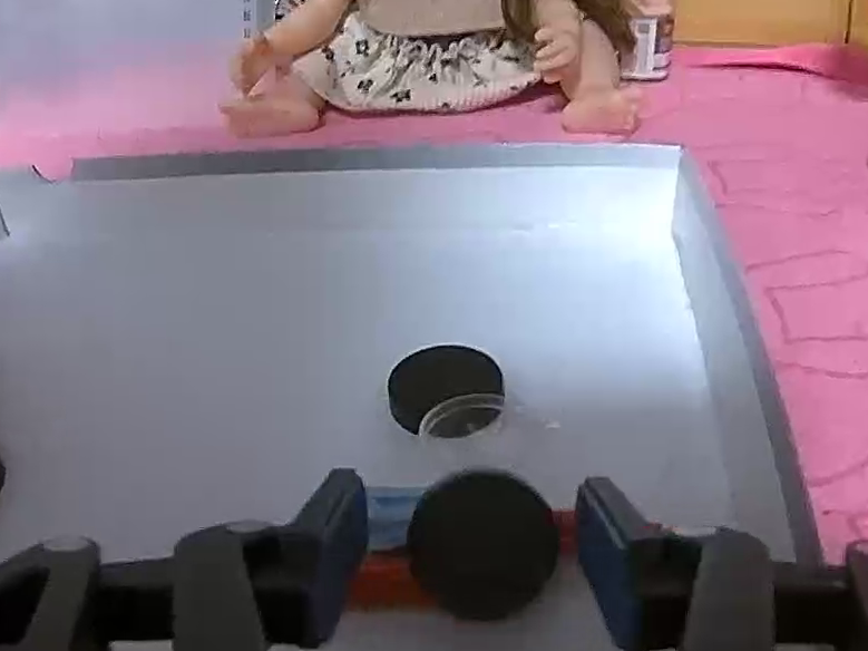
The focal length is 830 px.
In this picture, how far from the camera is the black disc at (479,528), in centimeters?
Roughly 16.7 centimeters.
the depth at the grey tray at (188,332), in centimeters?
That's 26.9 centimeters.
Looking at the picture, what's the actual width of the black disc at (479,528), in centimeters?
Maybe 3.2 centimeters.
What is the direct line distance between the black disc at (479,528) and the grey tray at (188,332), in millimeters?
About 146 millimeters apart.
